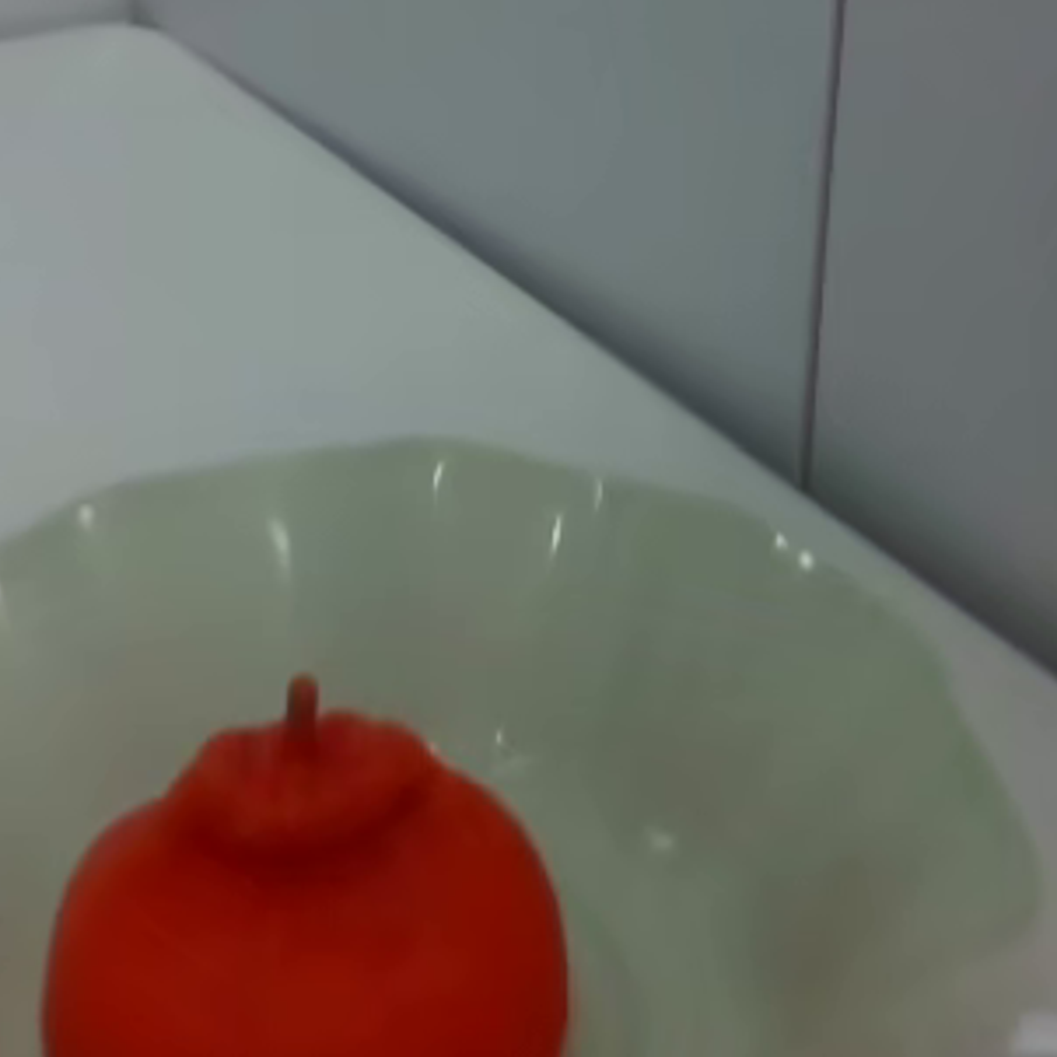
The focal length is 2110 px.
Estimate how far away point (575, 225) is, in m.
0.628
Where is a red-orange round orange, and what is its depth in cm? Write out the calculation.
Position in the image: (313, 936)
Edge pixels: (64, 899), (554, 899)
Size in the image = 554 − 64 = 490 px
True size ≈ 8.1 cm
Depth = focal length × true size ÷ size in the image = 2110 × 8.1 ÷ 490 = 34.9 cm
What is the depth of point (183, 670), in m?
0.430
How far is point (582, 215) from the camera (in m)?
0.623
